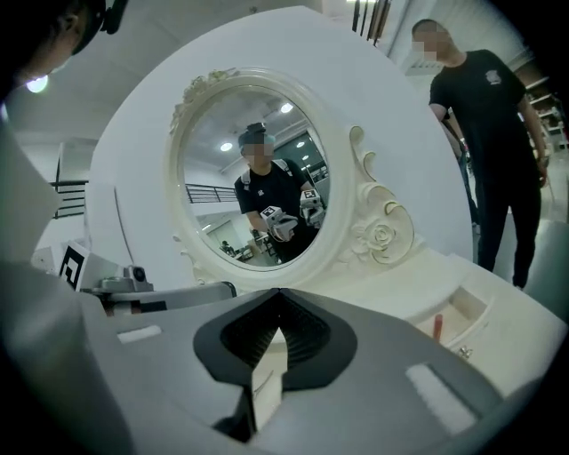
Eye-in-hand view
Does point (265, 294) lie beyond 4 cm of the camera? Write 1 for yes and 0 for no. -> 1
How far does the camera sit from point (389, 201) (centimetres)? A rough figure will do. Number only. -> 24
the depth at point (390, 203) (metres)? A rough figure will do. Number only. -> 0.24
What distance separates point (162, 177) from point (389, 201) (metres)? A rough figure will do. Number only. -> 0.68
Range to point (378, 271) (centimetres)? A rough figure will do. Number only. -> 27
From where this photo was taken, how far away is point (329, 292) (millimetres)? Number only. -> 300
